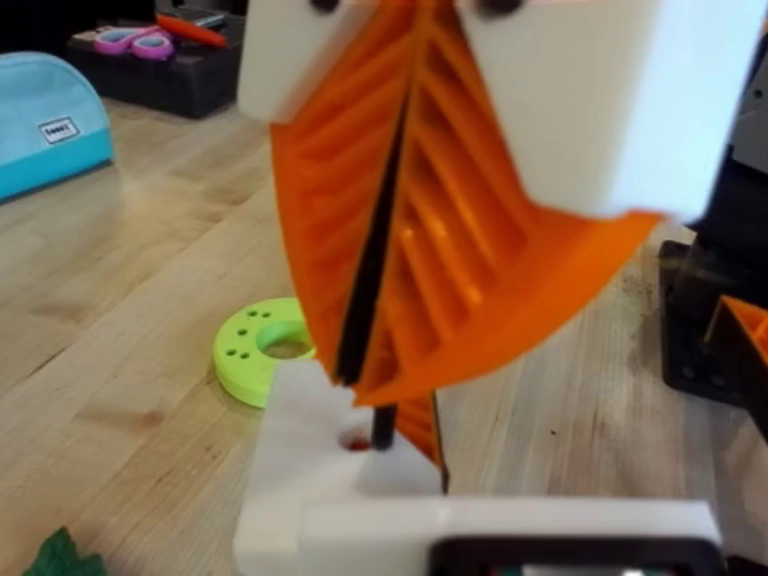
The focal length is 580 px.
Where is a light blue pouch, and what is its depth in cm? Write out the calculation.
Pixel: (0, 128)
Opposite edges: (3, 55), (26, 193)
Span in the image = √((26 − 3)² + (193 − 55)²) = 140 px
True span ≈ 11.3 cm
Distance from the camera = focal length × true span / span in the image = 580 × 11.3 / 140 = 46.8 cm
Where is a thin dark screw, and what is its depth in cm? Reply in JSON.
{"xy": [381, 428], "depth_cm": 10.4}
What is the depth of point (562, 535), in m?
0.073
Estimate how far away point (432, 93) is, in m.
0.080
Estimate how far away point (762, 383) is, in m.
0.125
